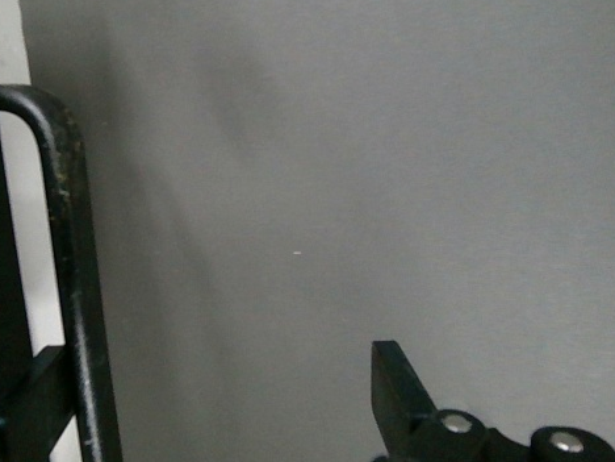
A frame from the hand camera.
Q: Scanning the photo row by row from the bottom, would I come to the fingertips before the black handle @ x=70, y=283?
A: Yes.
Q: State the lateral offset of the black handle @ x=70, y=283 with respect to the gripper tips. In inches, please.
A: In the left-right direction, the black handle @ x=70, y=283 is displaced from the claw by 1.5 inches to the left.
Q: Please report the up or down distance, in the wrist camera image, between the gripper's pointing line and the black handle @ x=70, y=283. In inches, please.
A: The up/down offset of the black handle @ x=70, y=283 from the tool axis, in the end effector's frame, is 1.5 inches up.
